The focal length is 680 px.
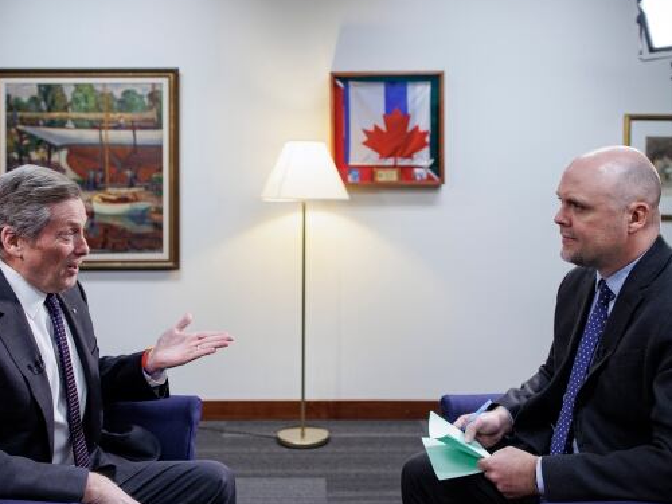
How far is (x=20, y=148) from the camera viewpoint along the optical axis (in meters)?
3.76

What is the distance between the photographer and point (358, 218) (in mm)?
3925

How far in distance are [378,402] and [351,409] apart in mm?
160

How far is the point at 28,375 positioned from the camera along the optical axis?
1.58 metres

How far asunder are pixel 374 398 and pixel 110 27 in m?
2.61

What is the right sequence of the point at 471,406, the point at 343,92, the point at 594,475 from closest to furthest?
the point at 594,475 → the point at 471,406 → the point at 343,92

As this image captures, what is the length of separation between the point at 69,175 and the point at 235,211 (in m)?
0.96

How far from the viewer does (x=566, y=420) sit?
177cm

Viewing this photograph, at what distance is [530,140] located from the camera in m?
3.94

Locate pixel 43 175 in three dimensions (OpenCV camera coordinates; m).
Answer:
(-0.76, -0.20, 1.72)

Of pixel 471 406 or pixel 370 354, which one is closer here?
pixel 471 406

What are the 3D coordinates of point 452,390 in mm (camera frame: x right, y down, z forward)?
(677, 808, 4075)

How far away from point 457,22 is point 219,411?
262cm

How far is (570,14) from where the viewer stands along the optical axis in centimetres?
391

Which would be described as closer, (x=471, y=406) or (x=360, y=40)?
(x=471, y=406)

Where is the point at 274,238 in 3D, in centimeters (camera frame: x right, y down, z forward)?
(-35, -8, 391)

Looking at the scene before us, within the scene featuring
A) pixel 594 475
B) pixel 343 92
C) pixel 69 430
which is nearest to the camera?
pixel 594 475

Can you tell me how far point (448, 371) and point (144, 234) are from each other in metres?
1.93

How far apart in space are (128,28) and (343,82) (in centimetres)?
126

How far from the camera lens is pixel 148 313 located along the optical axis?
12.8ft

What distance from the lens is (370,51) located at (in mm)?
3851

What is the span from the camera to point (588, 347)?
178cm

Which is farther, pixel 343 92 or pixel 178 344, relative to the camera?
pixel 343 92
